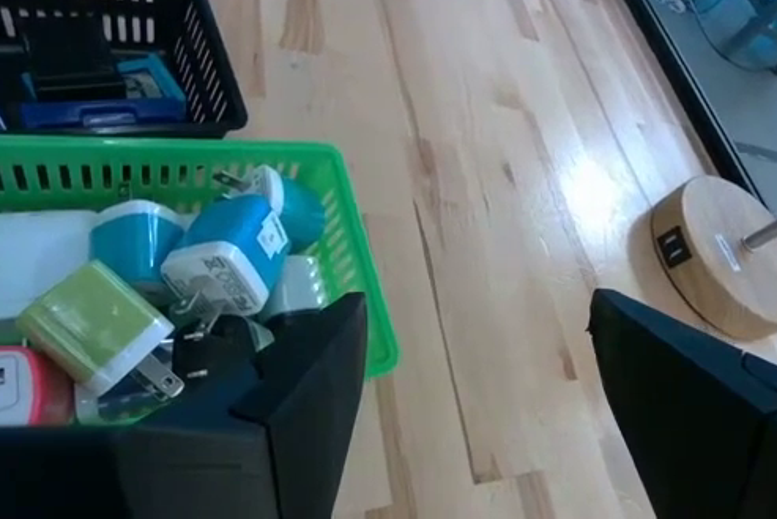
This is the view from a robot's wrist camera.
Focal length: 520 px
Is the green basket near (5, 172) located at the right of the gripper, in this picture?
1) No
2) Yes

1

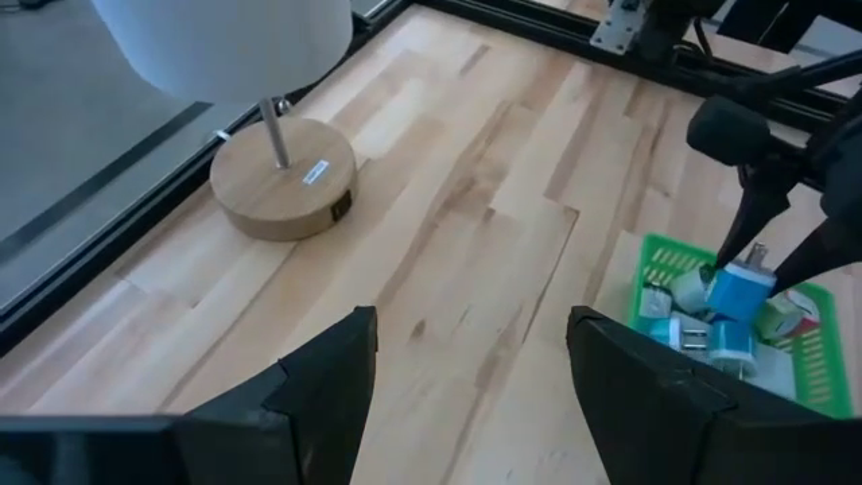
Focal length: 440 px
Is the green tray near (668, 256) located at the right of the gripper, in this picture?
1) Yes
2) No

1

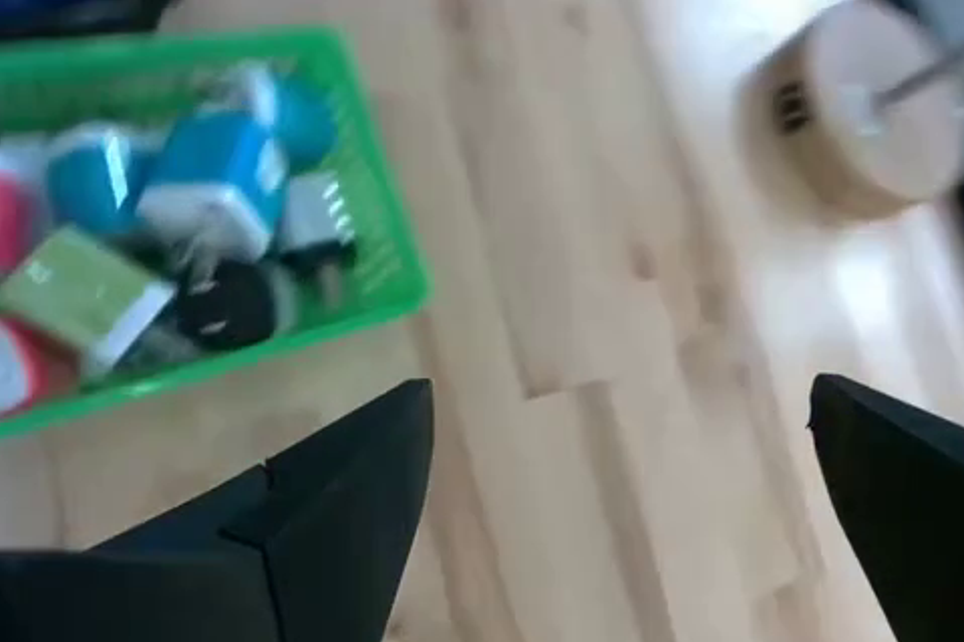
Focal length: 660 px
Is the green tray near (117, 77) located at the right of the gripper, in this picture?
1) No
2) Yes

1

